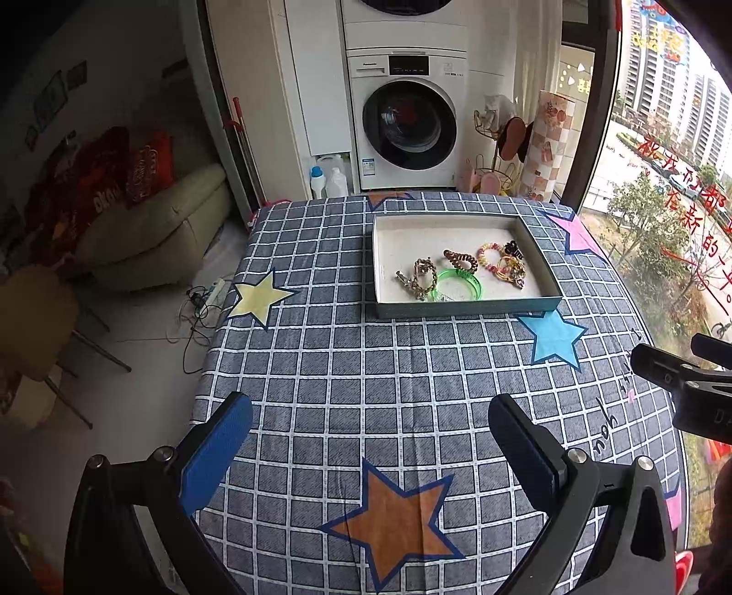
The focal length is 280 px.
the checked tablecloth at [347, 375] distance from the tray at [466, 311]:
19.0 centimetres.
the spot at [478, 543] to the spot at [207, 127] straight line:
172.5 centimetres.
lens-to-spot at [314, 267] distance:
47.8 centimetres.
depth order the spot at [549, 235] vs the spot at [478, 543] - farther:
The spot at [549, 235].
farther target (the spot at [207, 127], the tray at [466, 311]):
The spot at [207, 127].
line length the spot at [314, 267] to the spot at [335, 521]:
38.9 centimetres.
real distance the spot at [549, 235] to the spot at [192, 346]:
132.5 centimetres.
